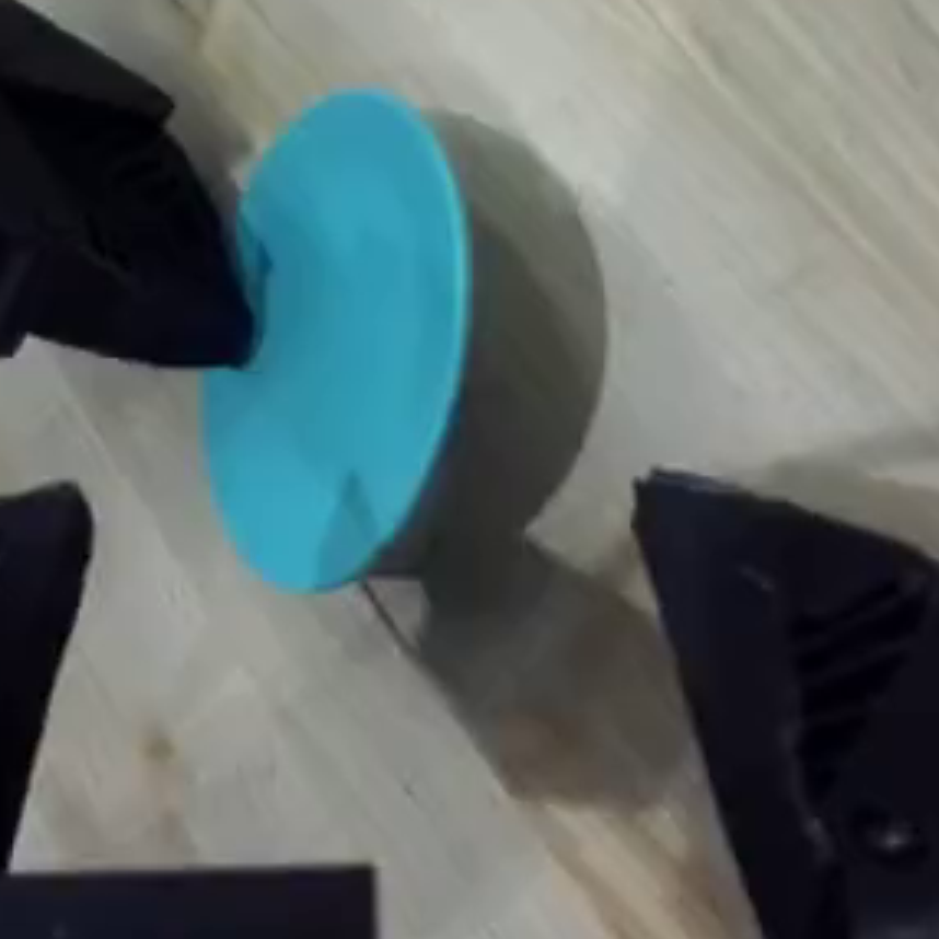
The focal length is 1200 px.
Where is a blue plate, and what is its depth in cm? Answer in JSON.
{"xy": [329, 418], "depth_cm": 28.1}
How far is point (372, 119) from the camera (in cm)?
27.1
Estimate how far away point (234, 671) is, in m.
0.323
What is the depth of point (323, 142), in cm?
28.7
